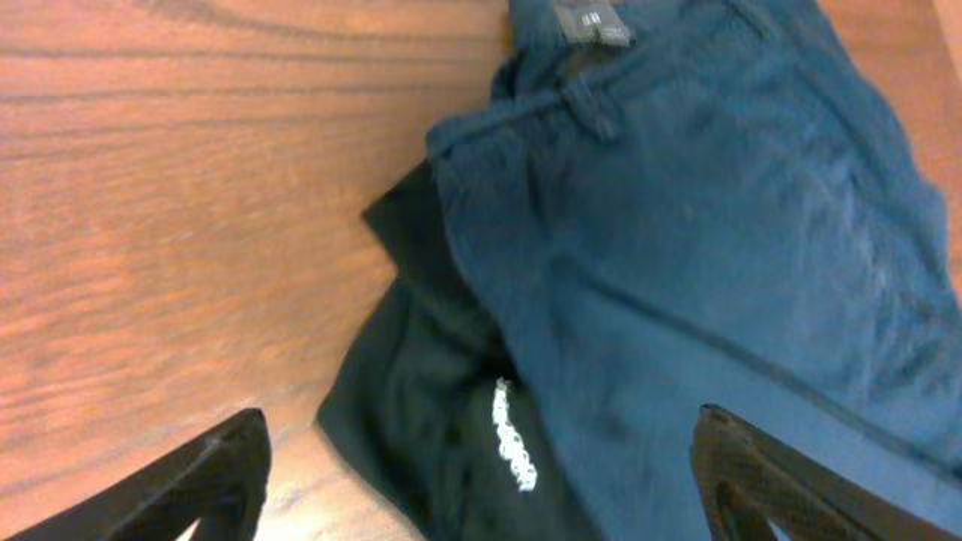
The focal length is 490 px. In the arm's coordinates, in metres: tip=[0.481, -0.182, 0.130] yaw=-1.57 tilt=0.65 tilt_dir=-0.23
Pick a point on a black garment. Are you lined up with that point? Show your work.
Black garment: pixel (421, 406)
Where the gripper would land if lowered straight down: (429, 403)
Offset right in the image ≈ -0.004 m
Offset up in the image ≈ -0.001 m
Image right, in the arm's axes = (cos(yaw), sin(yaw)) = (cos(-1.57), sin(-1.57)) = (0.001, -1.000)
Image up, in the arm's axes = (-sin(yaw), cos(yaw)) = (1.000, 0.001)
Move = offset right × image right + offset up × image up = -0.004 × (0.001, -1.000) + (-0.001) × (1.000, 0.001) = (-0.001, 0.004) m
Target = tip + move = (0.481, -0.182) + (-0.001, 0.004) = (0.480, -0.178) m
Length of the move = √((-0.001)² + 0.004²) = 0.004 m
Lined up (within 0.02 m)? 0.004 < 0.02, so yes
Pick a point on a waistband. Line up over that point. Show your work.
Waistband: pixel (525, 111)
Where the gripper would land if lowered straight down: (429, 403)
Offset right in the image ≈ 0.035 m
Offset up in the image ≈ 0.125 m
Image right, in the arm's axes = (cos(yaw), sin(yaw)) = (cos(-1.57), sin(-1.57)) = (0.001, -1.000)
Image up, in the arm's axes = (-sin(yaw), cos(yaw)) = (1.000, 0.001)
Move = offset right × image right + offset up × image up = 0.035 × (0.001, -1.000) + 0.125 × (1.000, 0.001) = (0.125, -0.035) m
Target = tip + move = (0.481, -0.182) + (0.125, -0.035) = (0.606, -0.217) m
Length of the move = √(0.125² + (-0.035)²) = 0.130 m
Already lined up (within 0.02 m)? 0.130 ≥ 0.02, so no
